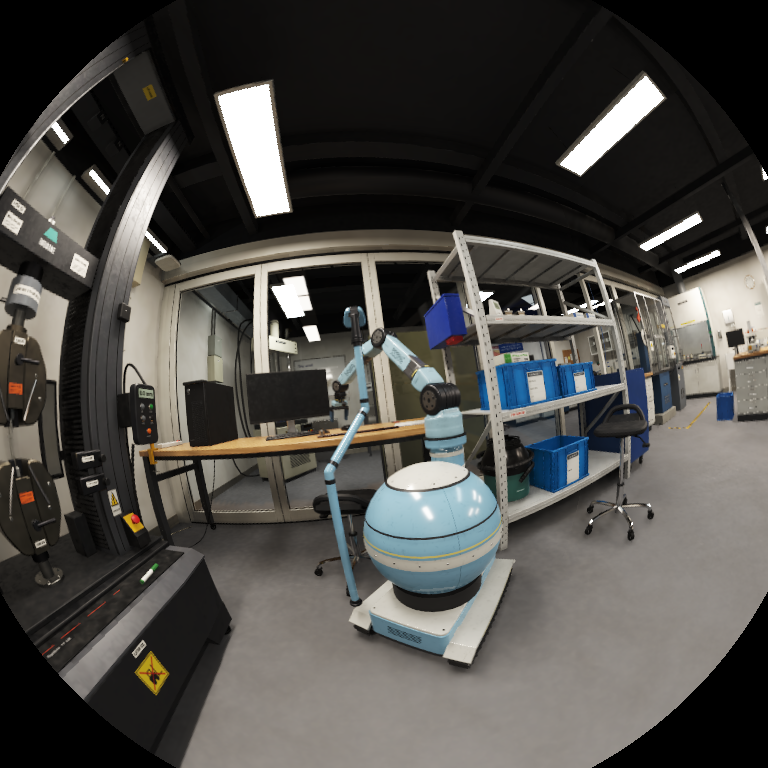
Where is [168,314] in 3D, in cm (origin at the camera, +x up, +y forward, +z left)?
(74.3, 208.1, 230.3)

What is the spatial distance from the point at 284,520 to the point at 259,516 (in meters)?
0.246

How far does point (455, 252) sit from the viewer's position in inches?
60.40

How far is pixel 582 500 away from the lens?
1.539 metres

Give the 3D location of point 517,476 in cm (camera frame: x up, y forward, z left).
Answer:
(-59.5, 147.1, -85.8)

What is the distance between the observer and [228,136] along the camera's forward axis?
0.899 metres

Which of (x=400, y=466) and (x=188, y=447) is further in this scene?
(x=400, y=466)

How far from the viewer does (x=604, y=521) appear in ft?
3.747

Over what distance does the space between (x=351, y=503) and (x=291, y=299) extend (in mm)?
3251

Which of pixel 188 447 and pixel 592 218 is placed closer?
pixel 188 447

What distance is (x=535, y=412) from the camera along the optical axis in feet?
4.570

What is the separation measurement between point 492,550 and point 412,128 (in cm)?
290.5

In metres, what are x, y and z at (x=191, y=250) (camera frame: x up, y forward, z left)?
(1.511, 2.147, 2.179)

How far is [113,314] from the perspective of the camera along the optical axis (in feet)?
2.171

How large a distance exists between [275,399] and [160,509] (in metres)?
1.259

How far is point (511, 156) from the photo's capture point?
1766 mm

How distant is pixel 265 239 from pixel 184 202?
1.000 meters

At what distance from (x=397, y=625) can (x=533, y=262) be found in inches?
97.89

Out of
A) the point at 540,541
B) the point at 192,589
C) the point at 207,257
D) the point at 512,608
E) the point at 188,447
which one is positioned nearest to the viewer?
the point at 192,589

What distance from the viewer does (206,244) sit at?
219.3 centimetres

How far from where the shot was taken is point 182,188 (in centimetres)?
153.4

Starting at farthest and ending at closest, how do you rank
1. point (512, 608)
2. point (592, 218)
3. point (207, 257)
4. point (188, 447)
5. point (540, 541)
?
point (592, 218), point (207, 257), point (188, 447), point (540, 541), point (512, 608)

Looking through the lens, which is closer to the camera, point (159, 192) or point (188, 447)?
point (159, 192)
